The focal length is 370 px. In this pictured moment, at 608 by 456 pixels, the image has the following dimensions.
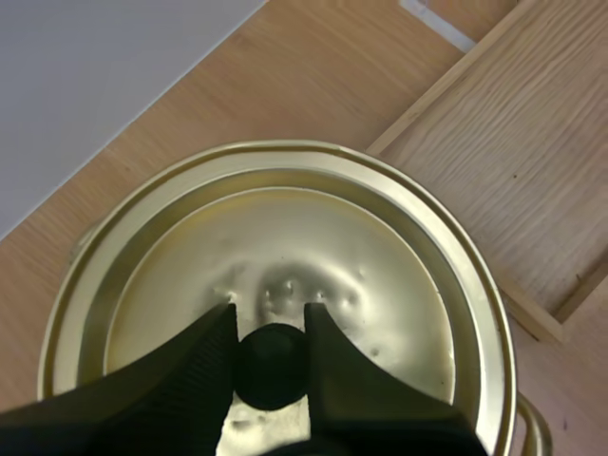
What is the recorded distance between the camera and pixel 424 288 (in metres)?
0.16

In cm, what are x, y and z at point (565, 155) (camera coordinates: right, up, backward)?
(16.8, 4.7, -24.1)

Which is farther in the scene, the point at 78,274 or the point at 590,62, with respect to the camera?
the point at 590,62

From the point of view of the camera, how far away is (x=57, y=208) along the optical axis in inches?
10.44

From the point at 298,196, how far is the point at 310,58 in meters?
0.16

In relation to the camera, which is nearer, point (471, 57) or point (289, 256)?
point (289, 256)

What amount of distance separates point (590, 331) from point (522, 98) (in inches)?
6.19

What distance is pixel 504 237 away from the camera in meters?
0.23

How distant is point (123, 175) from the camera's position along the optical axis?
267 millimetres

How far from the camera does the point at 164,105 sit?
27.6cm

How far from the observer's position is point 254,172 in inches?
6.04

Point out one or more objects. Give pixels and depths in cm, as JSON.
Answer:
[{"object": "black knob", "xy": [272, 366], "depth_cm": 11.6}]

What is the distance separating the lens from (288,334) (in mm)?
119

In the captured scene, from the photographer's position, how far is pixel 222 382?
10.8cm

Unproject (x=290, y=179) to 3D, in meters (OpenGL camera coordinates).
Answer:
(-0.009, 0.020, -0.157)

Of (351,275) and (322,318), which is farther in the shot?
(351,275)

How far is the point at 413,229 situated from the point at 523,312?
11.1 cm

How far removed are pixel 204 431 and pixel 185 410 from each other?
17mm
